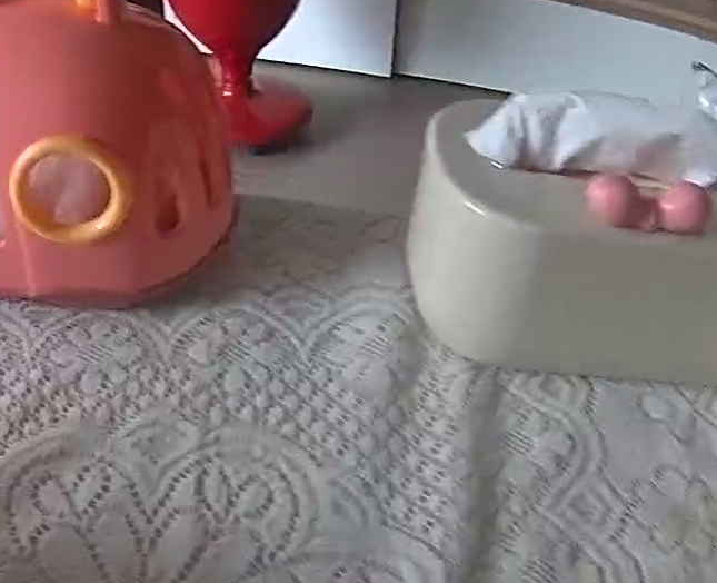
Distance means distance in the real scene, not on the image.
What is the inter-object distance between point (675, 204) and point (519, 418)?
13.5 cm

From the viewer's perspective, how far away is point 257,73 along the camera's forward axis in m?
1.516

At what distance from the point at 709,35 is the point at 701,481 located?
130.1 cm

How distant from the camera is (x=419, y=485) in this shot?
37.9cm

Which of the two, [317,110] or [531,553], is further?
[317,110]

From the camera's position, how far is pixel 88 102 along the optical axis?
373 mm

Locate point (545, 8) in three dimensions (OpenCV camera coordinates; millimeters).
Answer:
(364, -531, 1470)

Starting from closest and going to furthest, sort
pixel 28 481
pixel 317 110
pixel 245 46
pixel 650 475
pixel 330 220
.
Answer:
pixel 28 481 → pixel 650 475 → pixel 330 220 → pixel 245 46 → pixel 317 110

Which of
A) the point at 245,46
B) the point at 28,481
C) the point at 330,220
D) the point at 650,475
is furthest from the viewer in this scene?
the point at 245,46

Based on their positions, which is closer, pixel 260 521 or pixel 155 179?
pixel 260 521

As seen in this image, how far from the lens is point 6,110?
368 mm

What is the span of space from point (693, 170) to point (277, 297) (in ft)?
0.778

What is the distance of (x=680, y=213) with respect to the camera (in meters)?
0.375

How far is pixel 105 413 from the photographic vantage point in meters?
0.390

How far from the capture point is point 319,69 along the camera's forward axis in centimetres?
157.8

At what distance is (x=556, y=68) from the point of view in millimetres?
1543

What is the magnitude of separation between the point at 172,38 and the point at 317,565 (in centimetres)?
27.3

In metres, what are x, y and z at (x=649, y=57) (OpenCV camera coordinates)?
(0.572, -0.458, 1.490)

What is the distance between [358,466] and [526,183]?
0.159 metres

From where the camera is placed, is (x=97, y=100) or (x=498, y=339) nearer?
(x=97, y=100)

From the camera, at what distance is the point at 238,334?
441 mm

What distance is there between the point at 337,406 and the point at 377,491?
5.2cm

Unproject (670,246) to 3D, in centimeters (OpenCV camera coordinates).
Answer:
(15.1, -2.5, 37.9)
